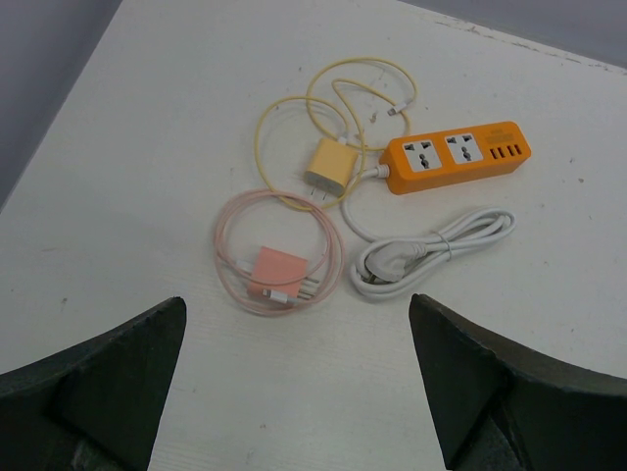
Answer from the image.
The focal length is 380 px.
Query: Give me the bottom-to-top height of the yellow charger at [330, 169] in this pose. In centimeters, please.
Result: 2.7 centimetres.
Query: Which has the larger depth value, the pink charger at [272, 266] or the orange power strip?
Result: The orange power strip.
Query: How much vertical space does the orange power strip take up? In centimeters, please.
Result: 3.1 centimetres.
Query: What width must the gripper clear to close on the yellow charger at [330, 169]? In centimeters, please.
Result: 4.0 centimetres.
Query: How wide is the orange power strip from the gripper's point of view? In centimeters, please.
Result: 5.4 centimetres.
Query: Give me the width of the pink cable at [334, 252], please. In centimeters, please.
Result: 11.9 centimetres.
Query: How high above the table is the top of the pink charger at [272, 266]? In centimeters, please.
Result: 2.8 centimetres.
